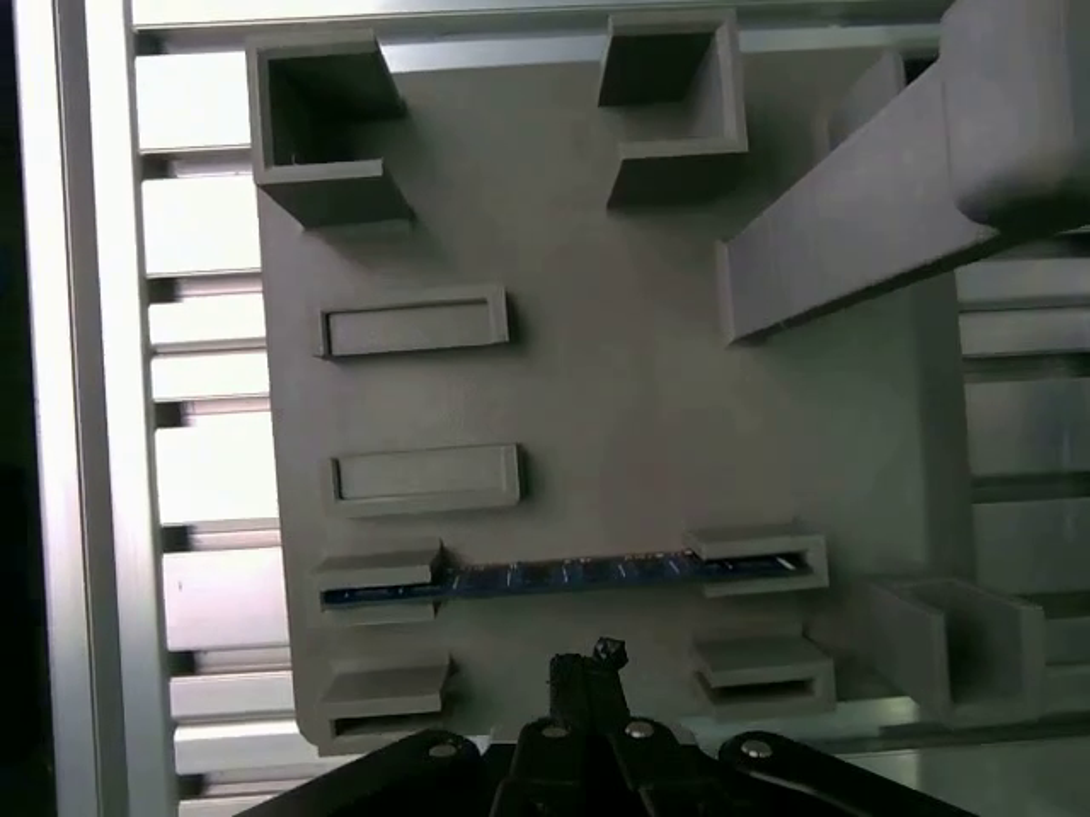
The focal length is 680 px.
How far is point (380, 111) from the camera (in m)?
0.204
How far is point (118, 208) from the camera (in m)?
0.213
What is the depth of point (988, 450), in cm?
22.0
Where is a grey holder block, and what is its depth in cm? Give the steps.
Position in the image: (384, 484)
Opposite edges: (330, 487), (519, 474)
Apparent size = sqrt((519 - 330)^2 + (487 - 474)^2) = 189 px
Real size: about 5.5 cm
Depth = focal length * real size / apparent size = 680 * 5.5 / 189 = 19.8 cm
